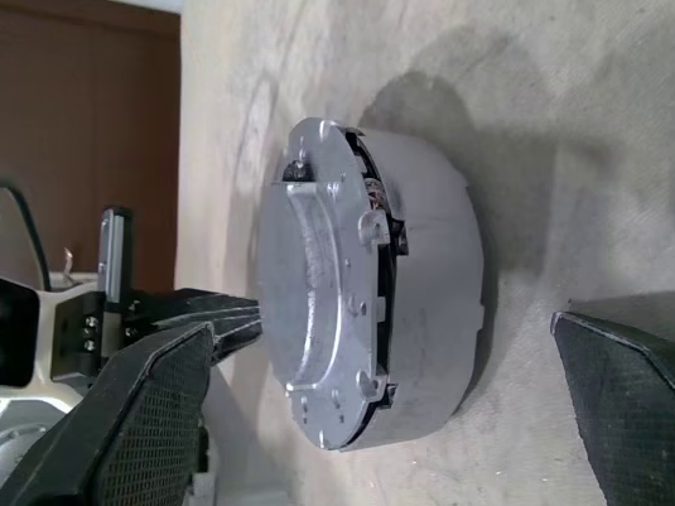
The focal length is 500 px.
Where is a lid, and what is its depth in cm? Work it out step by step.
Pixel: (308, 289)
Edges: (316, 443), (328, 120)
Size in the image = √((328 − 316)² + (443 − 120)²) = 323 px
True size ≈ 8.1 cm
Depth = focal length × true size / size in the image = 500 × 8.1 / 323 = 12.5 cm
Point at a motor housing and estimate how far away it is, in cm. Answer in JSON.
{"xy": [434, 302], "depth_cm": 10.4}
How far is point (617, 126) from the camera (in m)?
0.087
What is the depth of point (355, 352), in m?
0.105
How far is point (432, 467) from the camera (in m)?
0.140
